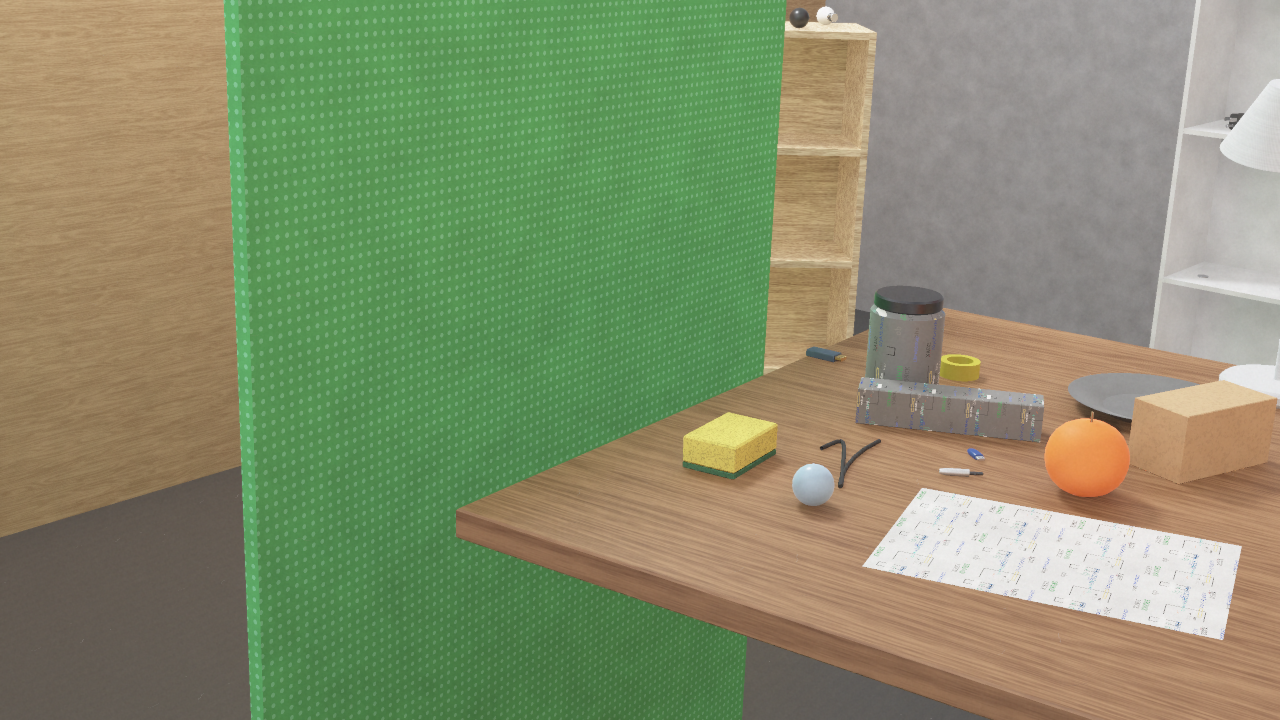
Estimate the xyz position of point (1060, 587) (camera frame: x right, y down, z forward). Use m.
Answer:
(0.357, 0.193, 1.360)

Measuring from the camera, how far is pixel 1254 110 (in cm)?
196.7

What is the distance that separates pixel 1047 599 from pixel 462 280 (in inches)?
30.99

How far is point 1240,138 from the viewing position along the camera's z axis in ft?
6.479

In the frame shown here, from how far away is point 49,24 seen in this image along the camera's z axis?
10.954 feet

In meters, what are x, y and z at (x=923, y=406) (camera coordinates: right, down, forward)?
(0.306, 0.050, 1.729)

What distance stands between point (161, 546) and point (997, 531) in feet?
8.063

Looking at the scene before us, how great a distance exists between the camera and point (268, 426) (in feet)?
5.325

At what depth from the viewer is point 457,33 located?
5.703 feet

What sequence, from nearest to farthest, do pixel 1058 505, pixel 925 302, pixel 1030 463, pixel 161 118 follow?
pixel 1058 505 → pixel 1030 463 → pixel 925 302 → pixel 161 118

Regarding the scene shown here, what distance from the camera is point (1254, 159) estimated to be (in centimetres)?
195.7

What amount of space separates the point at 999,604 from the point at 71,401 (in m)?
2.741

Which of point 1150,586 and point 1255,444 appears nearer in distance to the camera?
point 1150,586

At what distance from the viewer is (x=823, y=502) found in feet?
4.942

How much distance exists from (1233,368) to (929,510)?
24.92 inches

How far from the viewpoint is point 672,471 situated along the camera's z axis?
159.0 centimetres

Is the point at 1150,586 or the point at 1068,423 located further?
the point at 1068,423
